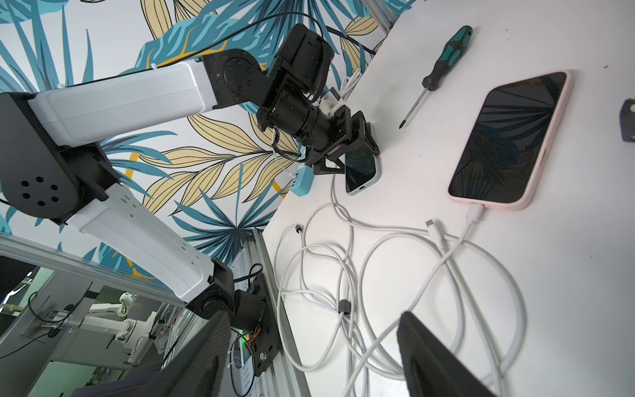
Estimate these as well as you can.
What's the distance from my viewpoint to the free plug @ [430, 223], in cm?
approx. 27.0 cm
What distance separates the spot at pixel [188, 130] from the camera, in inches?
approx. 22.9 in
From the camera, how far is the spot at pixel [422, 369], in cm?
approx. 7.9 cm
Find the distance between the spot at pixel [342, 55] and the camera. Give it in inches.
approx. 26.6 in
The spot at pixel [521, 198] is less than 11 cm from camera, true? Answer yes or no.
no
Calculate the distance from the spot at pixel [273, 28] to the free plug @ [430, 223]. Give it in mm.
approx. 601 mm
